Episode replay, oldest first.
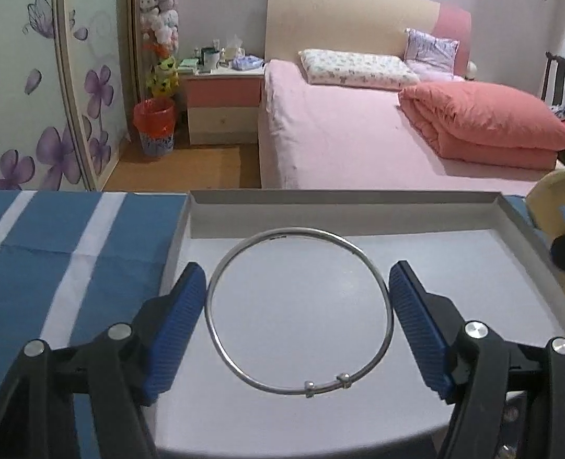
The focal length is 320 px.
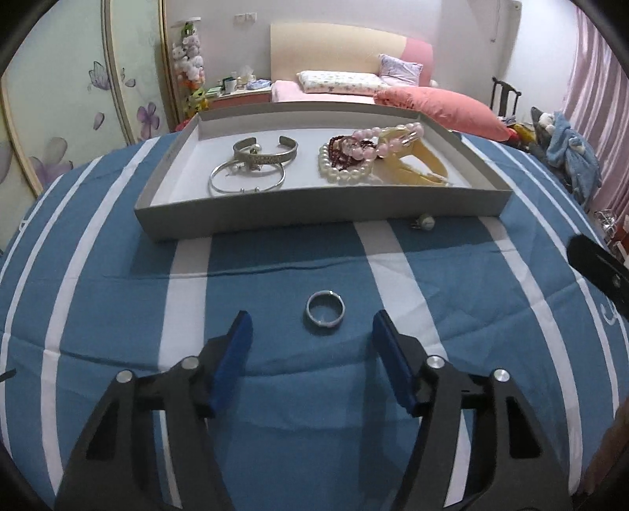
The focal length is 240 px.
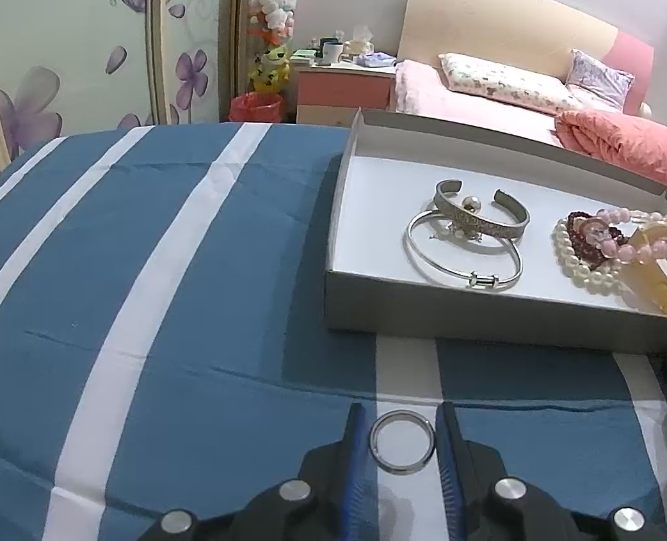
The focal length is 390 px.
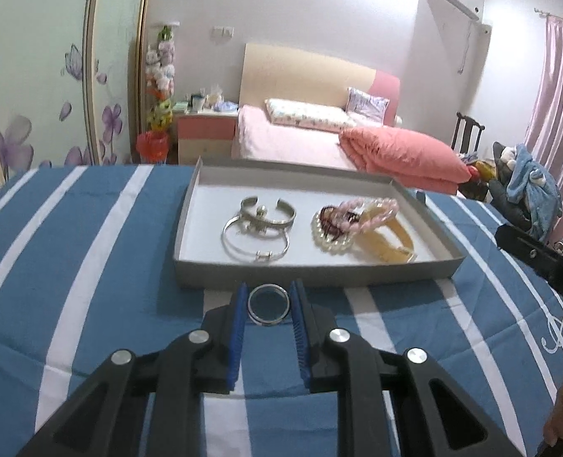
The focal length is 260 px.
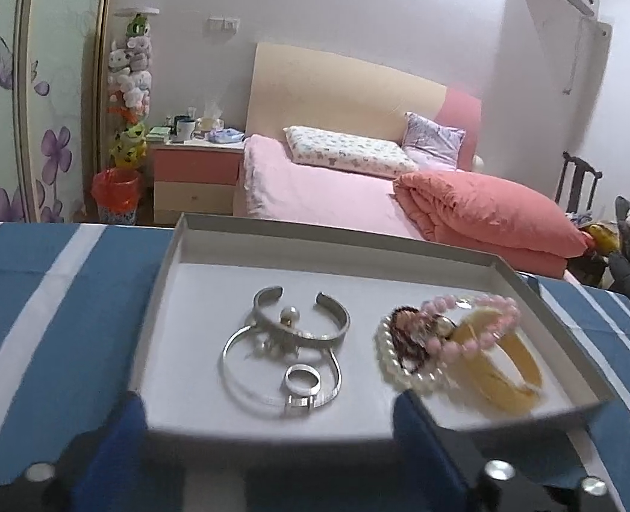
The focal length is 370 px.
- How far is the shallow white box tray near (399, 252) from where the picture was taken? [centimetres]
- About 34.6cm.
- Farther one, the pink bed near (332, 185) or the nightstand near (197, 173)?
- The nightstand.
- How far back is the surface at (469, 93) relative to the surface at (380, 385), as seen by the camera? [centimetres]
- About 197.2cm.
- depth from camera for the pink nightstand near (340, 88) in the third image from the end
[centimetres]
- About 173.9cm.
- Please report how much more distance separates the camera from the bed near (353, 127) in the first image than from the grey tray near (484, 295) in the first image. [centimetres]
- About 95.4cm.
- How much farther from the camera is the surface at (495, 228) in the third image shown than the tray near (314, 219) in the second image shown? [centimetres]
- 5.9cm.
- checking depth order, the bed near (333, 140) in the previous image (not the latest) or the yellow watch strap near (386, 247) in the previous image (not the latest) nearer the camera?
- The yellow watch strap.
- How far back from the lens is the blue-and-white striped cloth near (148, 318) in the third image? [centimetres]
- About 17.9cm.
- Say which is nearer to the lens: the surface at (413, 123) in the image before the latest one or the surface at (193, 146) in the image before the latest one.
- The surface at (193, 146) in the image before the latest one.
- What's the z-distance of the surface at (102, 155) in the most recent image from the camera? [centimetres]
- About 185.5cm.
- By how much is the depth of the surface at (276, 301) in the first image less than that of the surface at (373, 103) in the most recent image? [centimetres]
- 182.8cm.
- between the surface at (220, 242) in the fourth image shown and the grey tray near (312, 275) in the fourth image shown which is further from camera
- The surface at (220, 242) in the fourth image shown.
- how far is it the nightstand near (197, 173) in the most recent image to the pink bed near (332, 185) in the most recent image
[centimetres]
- About 71.6cm.
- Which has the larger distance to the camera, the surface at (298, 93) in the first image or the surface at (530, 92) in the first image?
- The surface at (530, 92) in the first image.
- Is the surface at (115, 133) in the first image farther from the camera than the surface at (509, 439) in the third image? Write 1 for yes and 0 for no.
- 1
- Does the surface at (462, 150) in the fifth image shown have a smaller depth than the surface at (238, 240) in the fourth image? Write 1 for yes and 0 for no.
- 0
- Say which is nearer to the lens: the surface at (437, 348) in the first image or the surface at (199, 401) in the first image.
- The surface at (437, 348) in the first image.
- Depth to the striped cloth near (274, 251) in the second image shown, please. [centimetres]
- About 15.5cm.
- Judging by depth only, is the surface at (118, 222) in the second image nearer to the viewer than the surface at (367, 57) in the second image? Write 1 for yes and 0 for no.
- 1
